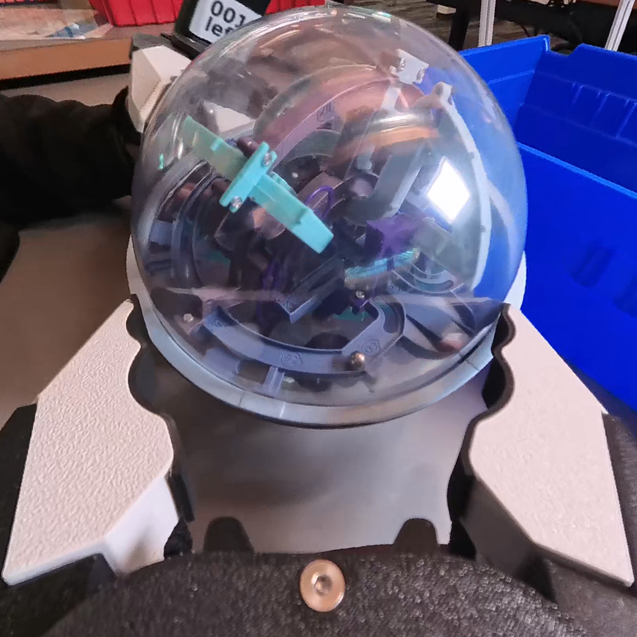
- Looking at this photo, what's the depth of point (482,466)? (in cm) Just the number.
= 6.9
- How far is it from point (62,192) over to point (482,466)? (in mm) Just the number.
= 357
